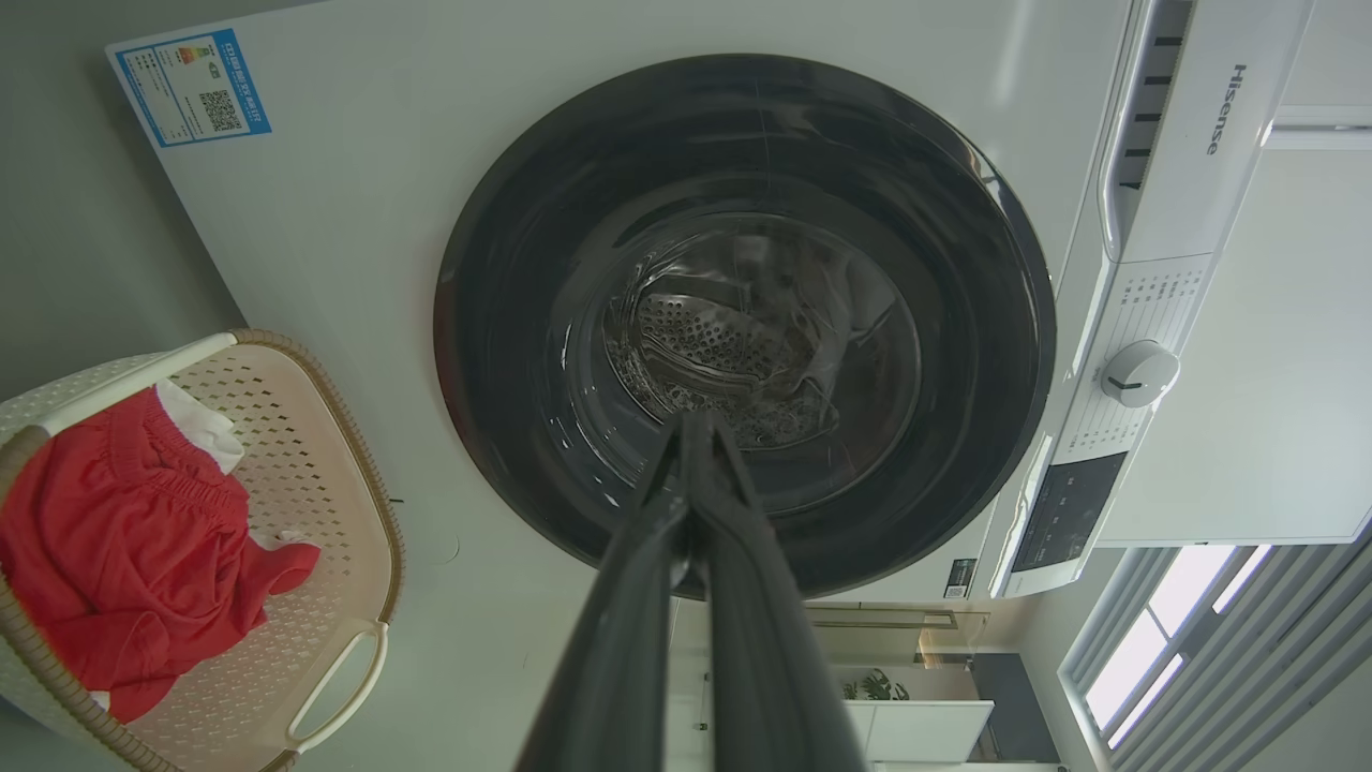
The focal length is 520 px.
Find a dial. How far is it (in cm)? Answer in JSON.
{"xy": [1145, 366], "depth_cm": 40.1}
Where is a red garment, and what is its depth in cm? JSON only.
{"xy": [140, 575], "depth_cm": 33.6}
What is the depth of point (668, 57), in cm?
32.4
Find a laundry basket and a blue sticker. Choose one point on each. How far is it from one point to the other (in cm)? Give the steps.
Laundry basket: pixel (221, 725), depth ≈ 37.0 cm
Blue sticker: pixel (188, 76), depth ≈ 34.9 cm
Difference in the image plane ≈ 48.0 cm
Depth difference = 37.0 - 34.9 = 2.1 cm
Distance = sqrt(difference in the image plane^2 + depth difference^2) = sqrt(48.0^2 + 2.1^2) = 48.0 cm
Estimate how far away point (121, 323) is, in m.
0.383
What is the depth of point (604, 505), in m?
0.506
